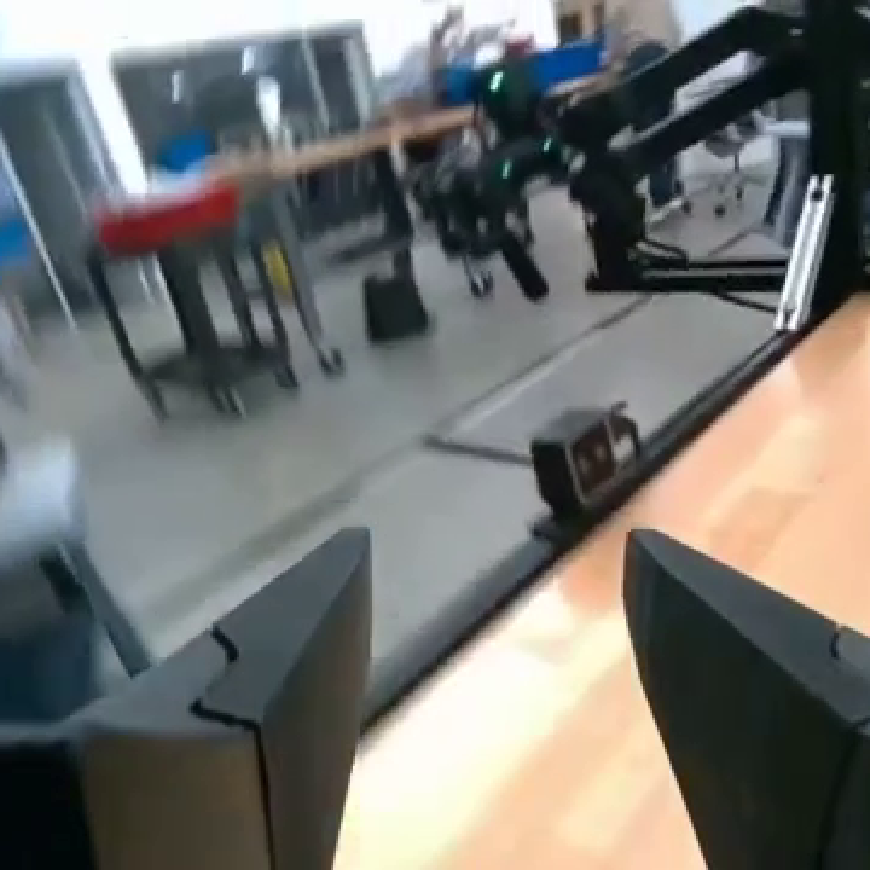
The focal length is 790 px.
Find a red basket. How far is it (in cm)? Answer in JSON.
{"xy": [143, 225], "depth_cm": 328.3}
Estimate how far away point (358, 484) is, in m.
2.609
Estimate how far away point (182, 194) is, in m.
3.302
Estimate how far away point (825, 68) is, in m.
0.667
